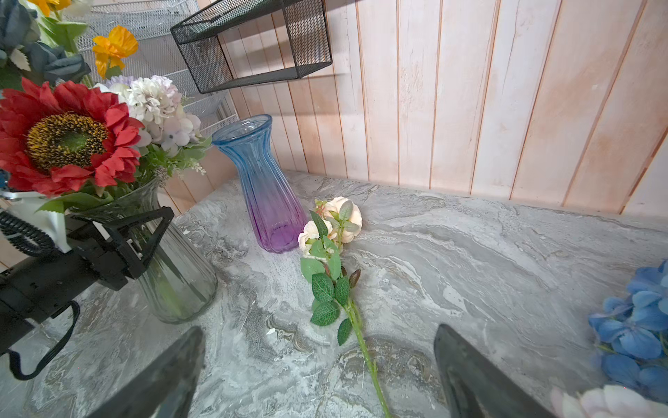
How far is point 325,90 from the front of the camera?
55.1 centimetres

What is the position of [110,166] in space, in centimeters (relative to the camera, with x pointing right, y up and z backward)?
(-18.4, 3.2, -20.7)

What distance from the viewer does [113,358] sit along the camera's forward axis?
1.178 ft

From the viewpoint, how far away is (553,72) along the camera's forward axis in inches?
13.10

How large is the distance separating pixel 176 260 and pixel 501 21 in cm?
58.4

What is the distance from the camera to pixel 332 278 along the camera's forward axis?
1.173 feet

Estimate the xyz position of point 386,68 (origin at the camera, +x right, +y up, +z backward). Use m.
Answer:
(0.136, 0.249, -0.454)

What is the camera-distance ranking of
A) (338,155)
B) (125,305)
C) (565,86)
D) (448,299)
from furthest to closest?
(338,155), (125,305), (565,86), (448,299)

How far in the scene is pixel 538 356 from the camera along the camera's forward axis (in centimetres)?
24.2

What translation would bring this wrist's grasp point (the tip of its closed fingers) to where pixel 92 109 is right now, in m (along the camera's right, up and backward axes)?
(-0.197, 0.130, -0.111)

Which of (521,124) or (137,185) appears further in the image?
(521,124)

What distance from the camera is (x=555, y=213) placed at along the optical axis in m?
0.37

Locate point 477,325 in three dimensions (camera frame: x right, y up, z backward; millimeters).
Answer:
(191, -135, -276)

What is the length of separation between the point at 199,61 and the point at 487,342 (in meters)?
0.75

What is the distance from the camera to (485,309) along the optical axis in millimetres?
288

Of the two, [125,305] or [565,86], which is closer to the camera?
[565,86]

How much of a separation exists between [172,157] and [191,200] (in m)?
0.53

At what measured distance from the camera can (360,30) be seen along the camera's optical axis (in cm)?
44.5

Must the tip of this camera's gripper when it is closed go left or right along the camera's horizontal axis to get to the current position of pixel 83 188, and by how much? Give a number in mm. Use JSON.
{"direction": "left", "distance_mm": 226}

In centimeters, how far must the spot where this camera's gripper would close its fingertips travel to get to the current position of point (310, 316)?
26.3

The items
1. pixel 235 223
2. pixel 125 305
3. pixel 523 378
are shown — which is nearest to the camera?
pixel 523 378

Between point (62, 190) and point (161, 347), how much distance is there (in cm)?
26.4

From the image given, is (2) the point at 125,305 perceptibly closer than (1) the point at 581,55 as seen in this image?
No

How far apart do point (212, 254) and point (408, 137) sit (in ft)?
1.58

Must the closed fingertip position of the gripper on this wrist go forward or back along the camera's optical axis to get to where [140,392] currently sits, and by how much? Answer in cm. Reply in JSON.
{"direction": "back", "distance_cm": 3.3}

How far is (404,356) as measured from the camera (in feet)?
0.88

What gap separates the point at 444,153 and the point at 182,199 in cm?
73.7
